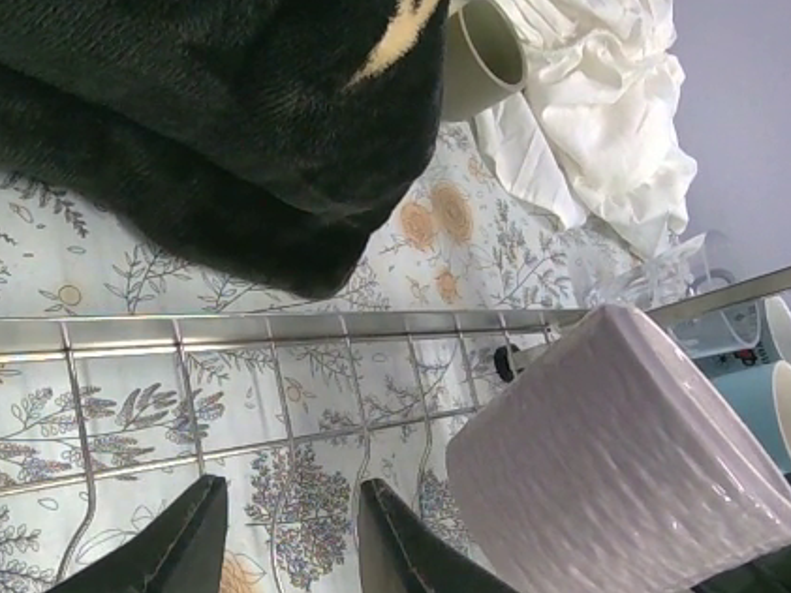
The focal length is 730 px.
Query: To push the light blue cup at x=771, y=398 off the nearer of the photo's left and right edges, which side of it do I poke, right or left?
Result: left
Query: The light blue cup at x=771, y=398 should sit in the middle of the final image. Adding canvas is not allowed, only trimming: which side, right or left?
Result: left
